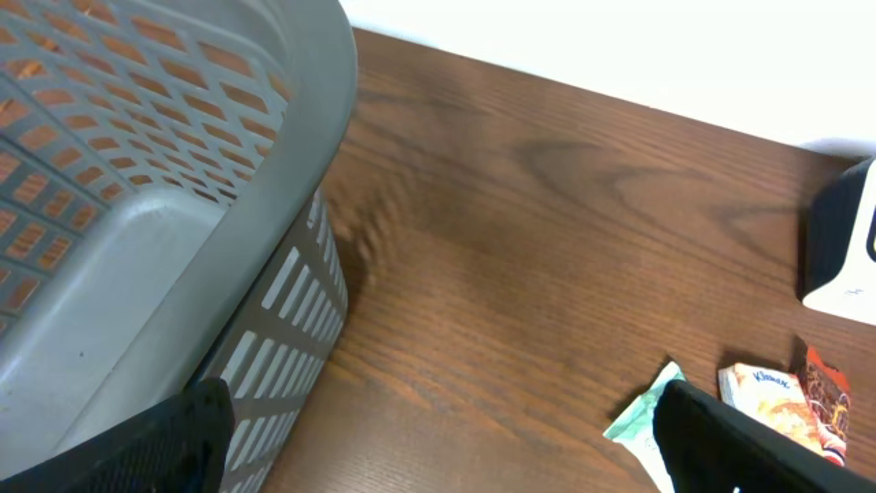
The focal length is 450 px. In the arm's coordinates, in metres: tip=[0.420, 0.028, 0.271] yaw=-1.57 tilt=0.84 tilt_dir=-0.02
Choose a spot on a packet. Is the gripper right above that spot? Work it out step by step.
Packet: pixel (823, 378)
Where the gripper would land: (429, 420)
Gap right in the image ≈ 0.311 m
Gap up in the image ≈ 0.032 m
Image right, in the arm's axes = (cos(yaw), sin(yaw)) = (cos(-1.57), sin(-1.57)) = (0.001, -1.000)
Image up, in the arm's axes = (-sin(yaw), cos(yaw)) = (1.000, 0.001)
Move = gap right × image right + gap up × image up = 0.311 × (0.001, -1.000) + 0.032 × (1.000, 0.001) = (0.032, -0.311) m
Target = tip + move = (0.420, 0.028) + (0.032, -0.311) = (0.452, -0.283) m
Length of the move = √(0.032² + (-0.311)²) = 0.313 m
Lined up (within 0.02 m)? 0.313 ≥ 0.02, so no
